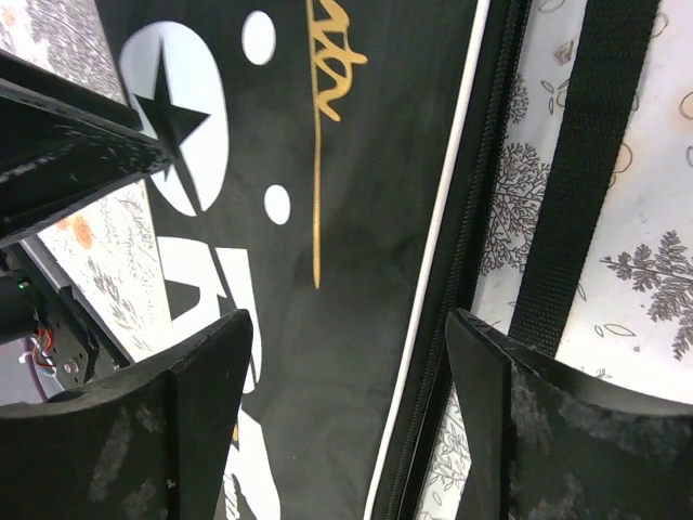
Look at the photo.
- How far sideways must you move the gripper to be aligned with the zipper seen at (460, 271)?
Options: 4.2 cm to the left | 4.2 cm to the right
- 4.2 cm to the right
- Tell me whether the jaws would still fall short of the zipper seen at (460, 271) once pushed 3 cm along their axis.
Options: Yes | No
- No
